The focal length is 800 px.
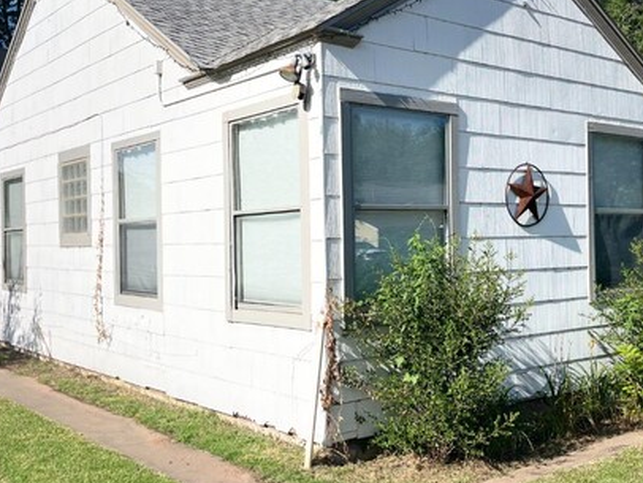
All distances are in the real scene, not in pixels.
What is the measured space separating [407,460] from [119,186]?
183 inches

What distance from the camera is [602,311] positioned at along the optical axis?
7581mm

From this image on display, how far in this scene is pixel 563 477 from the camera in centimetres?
522

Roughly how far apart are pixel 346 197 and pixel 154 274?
10.3 ft

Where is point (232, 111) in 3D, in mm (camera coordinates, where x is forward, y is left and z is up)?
(6570, 723, 1057)

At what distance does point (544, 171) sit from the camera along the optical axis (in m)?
7.15

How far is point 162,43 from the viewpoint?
25.2 ft

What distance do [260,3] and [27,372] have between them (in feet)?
17.4

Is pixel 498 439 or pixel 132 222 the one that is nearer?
pixel 498 439

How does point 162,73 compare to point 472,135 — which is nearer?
point 472,135

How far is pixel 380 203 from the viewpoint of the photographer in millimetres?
5911

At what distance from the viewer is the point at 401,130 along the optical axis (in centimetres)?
610

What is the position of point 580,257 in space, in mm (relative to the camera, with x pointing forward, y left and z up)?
(7455, -2459, -150)

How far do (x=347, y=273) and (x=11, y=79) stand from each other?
8.08m

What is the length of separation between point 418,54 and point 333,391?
2690 millimetres

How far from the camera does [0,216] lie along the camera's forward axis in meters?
12.1

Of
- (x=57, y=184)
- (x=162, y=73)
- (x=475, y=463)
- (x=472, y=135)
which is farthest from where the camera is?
(x=57, y=184)

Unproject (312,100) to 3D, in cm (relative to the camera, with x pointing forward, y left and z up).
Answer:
(565, 6, 99)

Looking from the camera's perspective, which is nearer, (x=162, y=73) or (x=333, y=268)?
(x=333, y=268)

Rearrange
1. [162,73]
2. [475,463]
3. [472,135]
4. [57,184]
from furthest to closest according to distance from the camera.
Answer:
[57,184]
[162,73]
[472,135]
[475,463]

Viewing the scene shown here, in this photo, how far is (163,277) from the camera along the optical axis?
25.5ft

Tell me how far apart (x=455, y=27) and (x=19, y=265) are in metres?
7.71

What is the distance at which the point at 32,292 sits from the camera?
11063 millimetres
